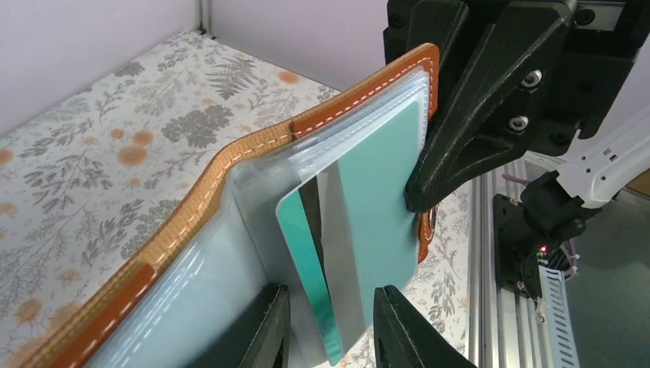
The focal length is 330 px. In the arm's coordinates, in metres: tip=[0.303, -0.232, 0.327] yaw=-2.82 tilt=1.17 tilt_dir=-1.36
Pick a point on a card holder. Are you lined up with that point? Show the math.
Card holder: at (235, 258)
Spot straight below the gripper: (332, 303)
Gap right in the picture: about -0.028 m
Gap up in the picture: about -0.001 m
Picture right, in the arm's axes = (cos(yaw), sin(yaw)) = (cos(-2.82), sin(-2.82)) = (-0.949, -0.316)
Picture up, in the arm's axes = (-sin(yaw), cos(yaw)) = (0.316, -0.949)
Move = gap right * picture right + gap up * picture up = -0.028 * (-0.949, -0.316) + (-0.001) * (0.316, -0.949) = (0.026, 0.010) m
Goal = tip + move = (0.303, -0.232) + (0.026, 0.010) = (0.329, -0.222) m
Distance to move = sqrt(0.026^2 + 0.010^2) = 0.028 m
Lined up (within 0.02 m)? 0.028 >= 0.02, so no
